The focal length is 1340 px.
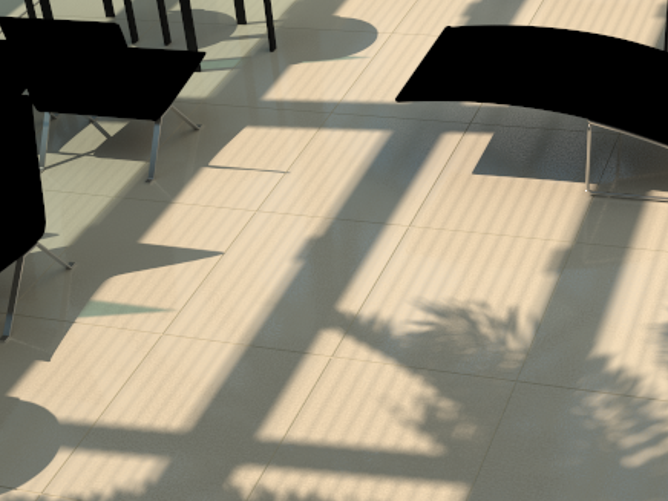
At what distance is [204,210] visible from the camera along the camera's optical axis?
7068mm

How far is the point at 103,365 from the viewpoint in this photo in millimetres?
5938

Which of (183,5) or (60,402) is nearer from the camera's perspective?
(60,402)

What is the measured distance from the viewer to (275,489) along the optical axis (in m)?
5.10

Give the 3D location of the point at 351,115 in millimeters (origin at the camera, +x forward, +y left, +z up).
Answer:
(7860, -100, 741)

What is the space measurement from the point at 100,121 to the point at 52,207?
1.01 meters

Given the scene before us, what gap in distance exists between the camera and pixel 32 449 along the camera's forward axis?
5.46 m

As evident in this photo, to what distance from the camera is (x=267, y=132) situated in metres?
7.78

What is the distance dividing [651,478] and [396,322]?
4.92ft

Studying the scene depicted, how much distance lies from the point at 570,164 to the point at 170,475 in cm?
297

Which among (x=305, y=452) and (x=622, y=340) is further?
(x=622, y=340)

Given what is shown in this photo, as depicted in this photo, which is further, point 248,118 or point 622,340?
point 248,118

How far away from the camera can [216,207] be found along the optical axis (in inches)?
279

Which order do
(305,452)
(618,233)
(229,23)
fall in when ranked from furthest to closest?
(229,23) → (618,233) → (305,452)

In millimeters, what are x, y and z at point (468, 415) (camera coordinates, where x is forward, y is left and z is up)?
(5389, -544, -667)

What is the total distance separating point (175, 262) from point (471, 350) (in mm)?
1655

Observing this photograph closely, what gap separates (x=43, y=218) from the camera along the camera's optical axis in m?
6.44

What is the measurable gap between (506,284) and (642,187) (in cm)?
109

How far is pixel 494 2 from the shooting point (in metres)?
9.09

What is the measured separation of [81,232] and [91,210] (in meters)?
0.21

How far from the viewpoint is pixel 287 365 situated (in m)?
5.81

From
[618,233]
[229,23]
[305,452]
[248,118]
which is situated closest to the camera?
[305,452]

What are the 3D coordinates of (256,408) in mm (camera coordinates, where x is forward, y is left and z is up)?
(5561, 324, -656)
